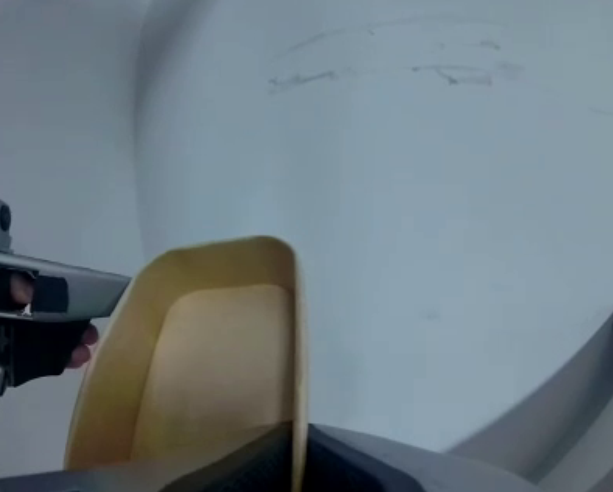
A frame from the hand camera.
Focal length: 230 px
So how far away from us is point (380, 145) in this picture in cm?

17.6

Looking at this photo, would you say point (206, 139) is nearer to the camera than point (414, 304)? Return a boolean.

false

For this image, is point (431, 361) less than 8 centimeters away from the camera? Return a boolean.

false

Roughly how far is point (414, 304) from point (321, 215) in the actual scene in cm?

10.8

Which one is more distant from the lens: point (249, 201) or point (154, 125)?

point (154, 125)

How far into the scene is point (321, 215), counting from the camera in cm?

20.4

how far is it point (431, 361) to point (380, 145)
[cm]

18.5

